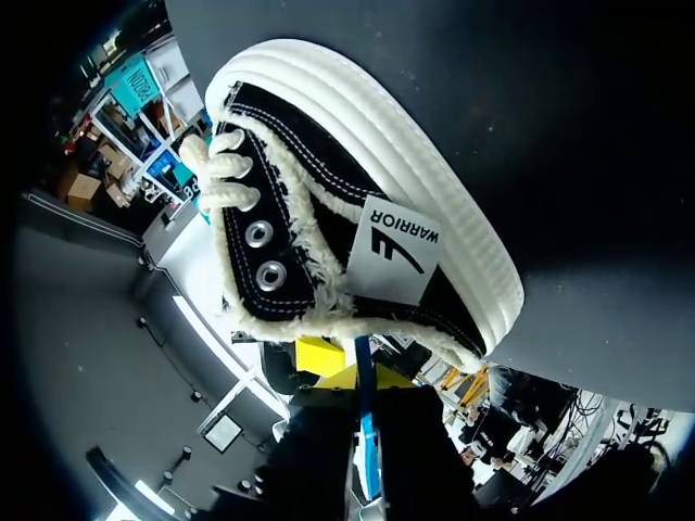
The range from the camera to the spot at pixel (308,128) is 77mm.
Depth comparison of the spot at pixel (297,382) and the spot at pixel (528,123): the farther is the spot at pixel (297,382).
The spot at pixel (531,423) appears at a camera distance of 771mm.
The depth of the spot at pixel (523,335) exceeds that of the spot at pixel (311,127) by 57mm.
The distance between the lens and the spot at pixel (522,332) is 133mm.
